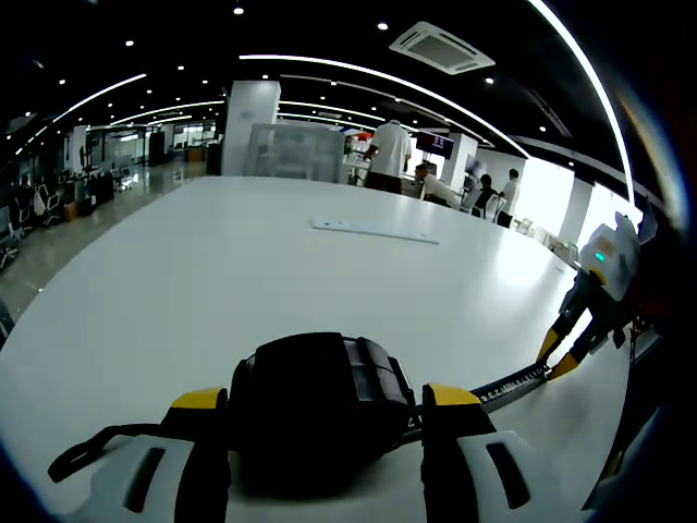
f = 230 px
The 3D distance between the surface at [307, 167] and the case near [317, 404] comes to 109.4 centimeters.
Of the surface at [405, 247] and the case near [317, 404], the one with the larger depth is the surface at [405, 247].
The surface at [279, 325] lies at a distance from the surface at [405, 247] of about 30.7 centimeters.
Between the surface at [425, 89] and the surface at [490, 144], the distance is 299.5 centimeters.
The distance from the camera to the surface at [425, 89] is 300.3 centimeters.
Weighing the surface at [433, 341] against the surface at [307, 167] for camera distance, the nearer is the surface at [433, 341].
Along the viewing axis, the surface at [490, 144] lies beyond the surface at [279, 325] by 431.5 centimeters.
